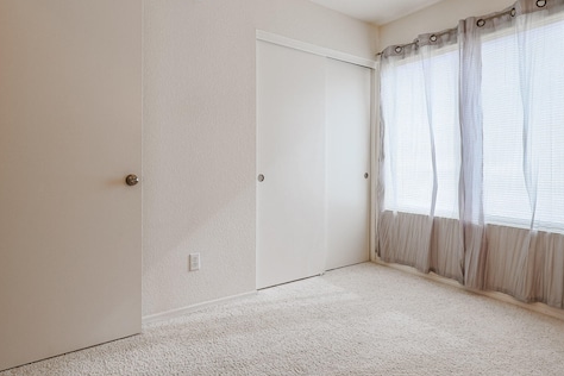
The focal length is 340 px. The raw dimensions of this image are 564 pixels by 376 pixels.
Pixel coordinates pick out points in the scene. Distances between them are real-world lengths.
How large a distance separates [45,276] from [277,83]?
2.10 metres

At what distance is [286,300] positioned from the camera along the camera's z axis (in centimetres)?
269

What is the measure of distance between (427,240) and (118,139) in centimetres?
265

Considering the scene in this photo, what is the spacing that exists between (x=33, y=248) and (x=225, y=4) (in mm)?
2021

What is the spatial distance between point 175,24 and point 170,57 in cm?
23

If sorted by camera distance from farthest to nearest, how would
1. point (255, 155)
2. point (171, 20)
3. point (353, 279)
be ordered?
1. point (353, 279)
2. point (255, 155)
3. point (171, 20)

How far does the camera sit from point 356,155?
3593 mm

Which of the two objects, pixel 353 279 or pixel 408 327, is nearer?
pixel 408 327

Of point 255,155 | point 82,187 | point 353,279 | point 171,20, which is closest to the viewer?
point 82,187

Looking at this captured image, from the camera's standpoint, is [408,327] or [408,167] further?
[408,167]

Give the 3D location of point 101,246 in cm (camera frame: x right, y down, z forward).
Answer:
(-102, 33, 193)

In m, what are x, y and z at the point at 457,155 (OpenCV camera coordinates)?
(1.46, -0.28, 2.86)

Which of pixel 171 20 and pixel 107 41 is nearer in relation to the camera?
pixel 107 41

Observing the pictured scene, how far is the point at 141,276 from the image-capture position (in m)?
2.07

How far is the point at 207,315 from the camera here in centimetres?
240

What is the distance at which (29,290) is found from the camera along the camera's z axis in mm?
1744

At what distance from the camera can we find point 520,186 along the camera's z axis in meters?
2.54

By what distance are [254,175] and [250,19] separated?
1.23 meters

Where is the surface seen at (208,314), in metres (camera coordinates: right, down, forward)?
(-0.51, 0.88, 2.42)

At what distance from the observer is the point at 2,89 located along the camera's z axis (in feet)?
5.33

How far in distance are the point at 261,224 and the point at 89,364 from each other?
1.47 meters

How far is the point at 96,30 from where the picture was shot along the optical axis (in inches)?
72.8

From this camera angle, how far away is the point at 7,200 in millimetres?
1670
